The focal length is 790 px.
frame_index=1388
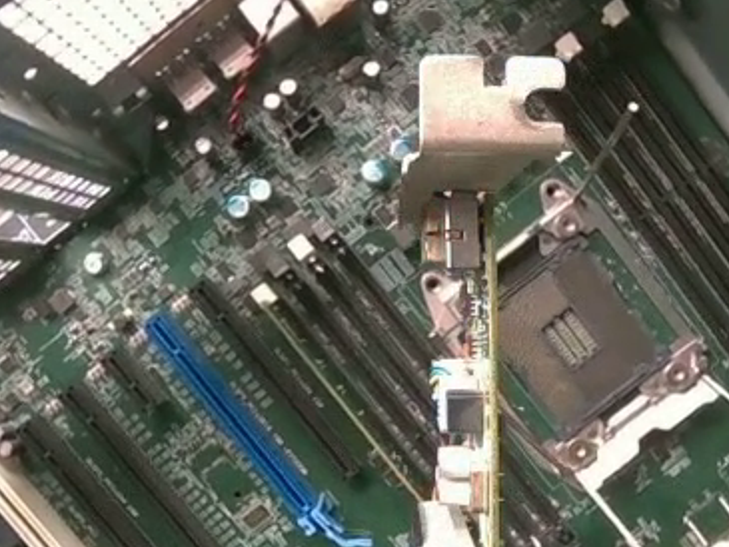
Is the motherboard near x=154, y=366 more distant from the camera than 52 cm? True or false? false
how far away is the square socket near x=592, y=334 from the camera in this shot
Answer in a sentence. In camera coordinates, the square socket near x=592, y=334 has a depth of 28.9 cm.
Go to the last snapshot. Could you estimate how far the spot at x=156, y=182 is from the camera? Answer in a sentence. The distance between the lens and the spot at x=156, y=182 is 29.5 cm.
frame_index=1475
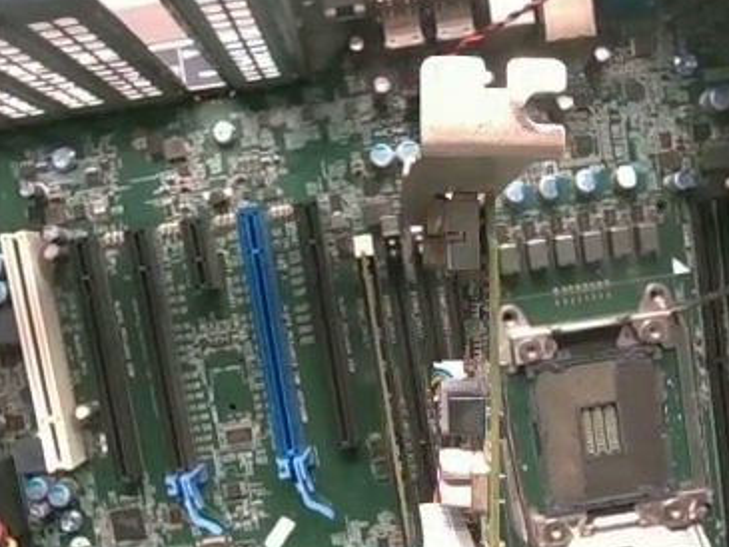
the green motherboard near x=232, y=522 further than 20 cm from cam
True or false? true
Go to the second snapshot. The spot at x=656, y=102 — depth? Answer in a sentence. The depth of the spot at x=656, y=102 is 29.1 cm.
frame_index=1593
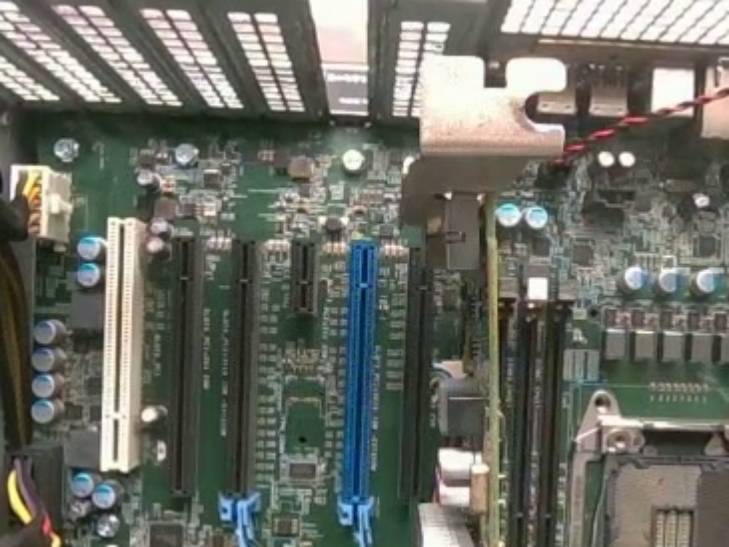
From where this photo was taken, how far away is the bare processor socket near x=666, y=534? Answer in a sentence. Measured from the camera, the bare processor socket near x=666, y=534 is 27.1 cm away.
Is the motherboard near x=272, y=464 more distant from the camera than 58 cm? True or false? false
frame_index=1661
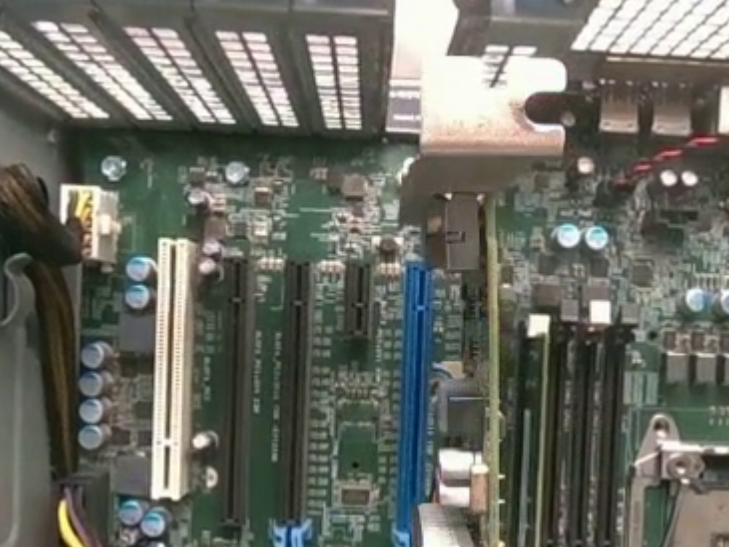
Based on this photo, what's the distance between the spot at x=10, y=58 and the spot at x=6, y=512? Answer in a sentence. distance from the spot at x=10, y=58 to the spot at x=6, y=512 is roughly 13.0 cm
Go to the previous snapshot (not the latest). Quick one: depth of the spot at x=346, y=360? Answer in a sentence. The range from the camera to the spot at x=346, y=360 is 27.8 cm.
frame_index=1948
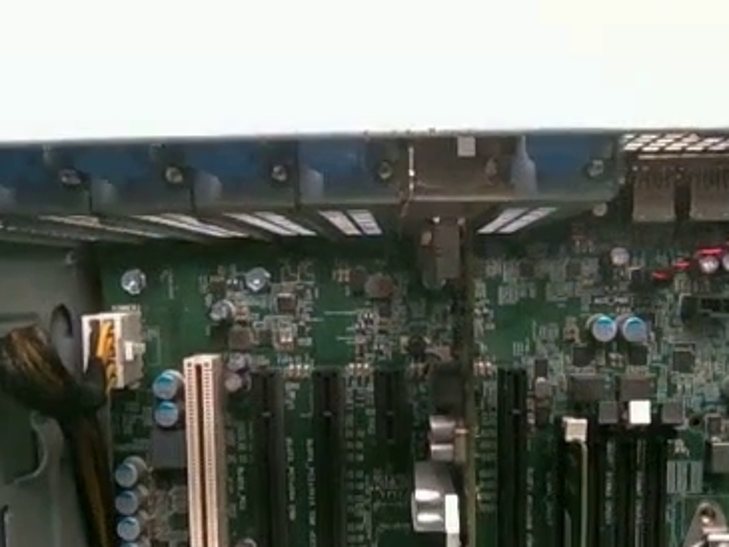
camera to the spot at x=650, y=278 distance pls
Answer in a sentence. In this image, the depth of the spot at x=650, y=278 is roughly 24.8 cm.
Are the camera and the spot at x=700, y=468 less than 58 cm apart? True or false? true
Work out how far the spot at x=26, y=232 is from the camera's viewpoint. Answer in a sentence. The spot at x=26, y=232 is at a depth of 21.3 cm.
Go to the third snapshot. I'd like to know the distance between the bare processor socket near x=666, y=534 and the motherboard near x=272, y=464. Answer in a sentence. A string stretched from the bare processor socket near x=666, y=534 to the motherboard near x=272, y=464 would measure 14.4 cm.
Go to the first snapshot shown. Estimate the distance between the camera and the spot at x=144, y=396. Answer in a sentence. Relative to the camera, the spot at x=144, y=396 sits at a depth of 28.4 cm.
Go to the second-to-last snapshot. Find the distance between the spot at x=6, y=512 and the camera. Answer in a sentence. From where the picture was taken, the spot at x=6, y=512 is about 23.6 cm away.
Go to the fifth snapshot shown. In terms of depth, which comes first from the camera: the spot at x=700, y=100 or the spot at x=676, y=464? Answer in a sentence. Checking the spot at x=700, y=100 against the spot at x=676, y=464, the one with less depth is the spot at x=700, y=100.
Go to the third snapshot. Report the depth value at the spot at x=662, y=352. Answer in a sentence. The spot at x=662, y=352 lies at roughly 27.4 cm from the camera.
